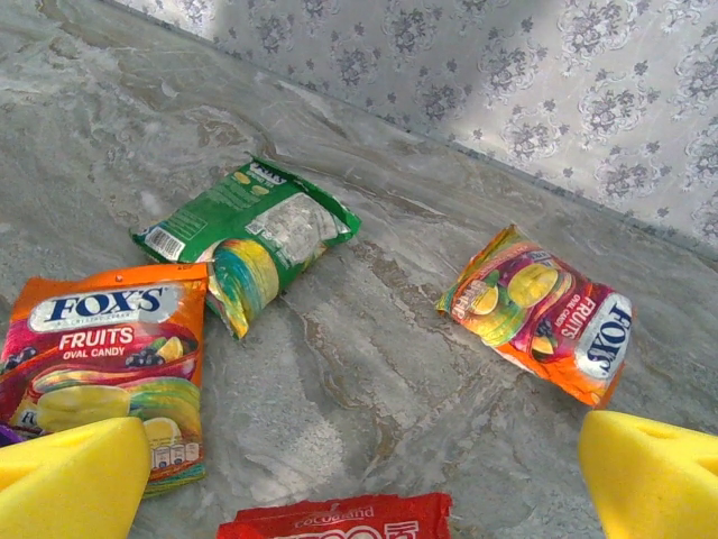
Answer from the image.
Prompt: If the camera stays put, does the orange-yellow packet at pixel x=559, y=325 need to go right or left to end up horizontally centred? Format: JSON
Response: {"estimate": "left"}

Prompt: moving the gripper right: does that increase its distance from the green packet at pixel x=260, y=225? Format: JSON
Response: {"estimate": true}

Prompt: i need to know: does the orange-yellow packet at pixel x=559, y=325 go farther from the camera or closer to the camera when it's moved to the red packet at pixel x=365, y=517? Format: JSON
Response: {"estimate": "closer"}

Prompt: Going from the green packet at pixel x=260, y=225 to the red packet at pixel x=365, y=517, what are the camera-frame left/right, up/down and forward/back distances? (in cm) Use signs: + is right and down and forward. Format: JSON
Response: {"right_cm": 8.3, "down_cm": 16.6, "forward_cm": -12.3}

Prompt: When the red packet at pixel x=365, y=517 is moved to the orange-yellow packet at pixel x=559, y=325, is the motion up or down in the image? Format: JSON
Response: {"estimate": "up"}

